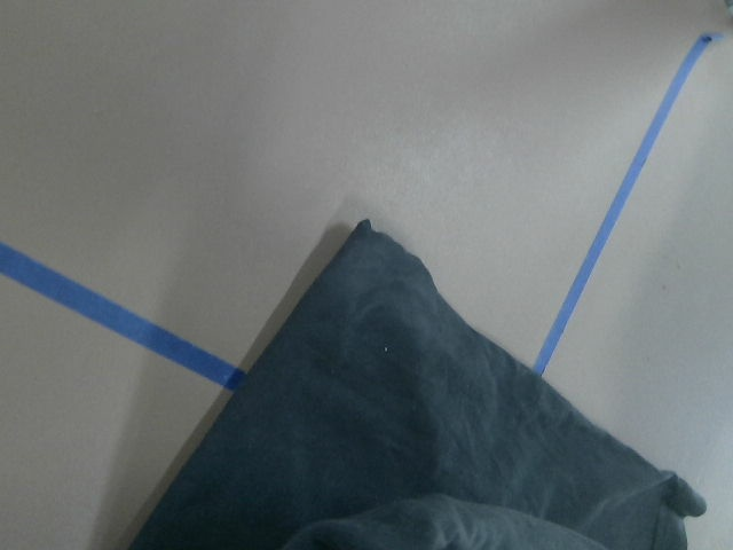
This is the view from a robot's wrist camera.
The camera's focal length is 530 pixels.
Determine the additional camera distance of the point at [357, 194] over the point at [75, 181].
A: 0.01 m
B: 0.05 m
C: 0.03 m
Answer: B
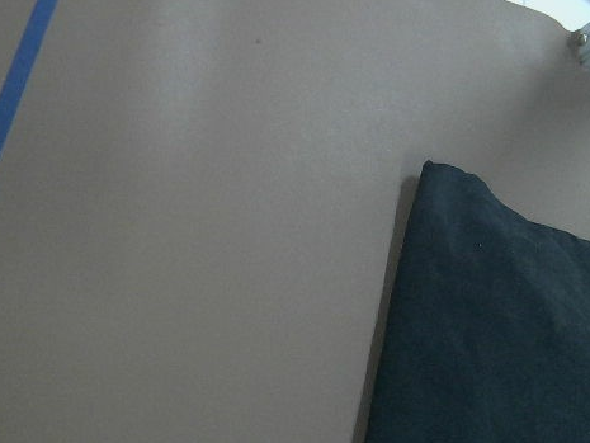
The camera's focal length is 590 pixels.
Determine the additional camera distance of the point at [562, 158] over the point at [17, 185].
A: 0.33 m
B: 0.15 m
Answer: B
